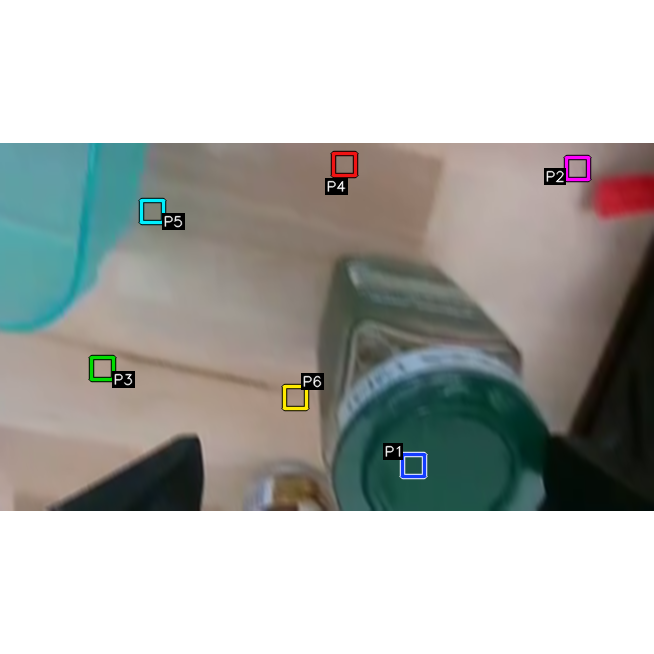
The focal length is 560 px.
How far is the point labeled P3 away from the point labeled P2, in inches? 7.5
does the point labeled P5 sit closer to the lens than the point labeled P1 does No
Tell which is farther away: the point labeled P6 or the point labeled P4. point labeled P6
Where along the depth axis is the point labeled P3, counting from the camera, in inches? 8.7
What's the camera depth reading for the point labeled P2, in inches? 7.8
